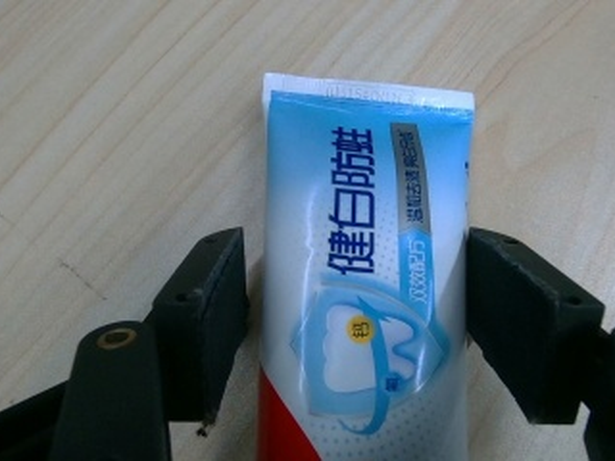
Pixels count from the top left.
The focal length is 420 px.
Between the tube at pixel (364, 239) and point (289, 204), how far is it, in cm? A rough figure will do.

2 cm

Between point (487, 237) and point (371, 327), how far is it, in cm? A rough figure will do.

3 cm

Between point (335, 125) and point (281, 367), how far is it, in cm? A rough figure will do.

6 cm

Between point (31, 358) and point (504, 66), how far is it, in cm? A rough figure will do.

16 cm

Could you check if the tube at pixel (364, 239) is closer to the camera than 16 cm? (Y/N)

Y

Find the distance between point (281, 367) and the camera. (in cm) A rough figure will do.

9 cm

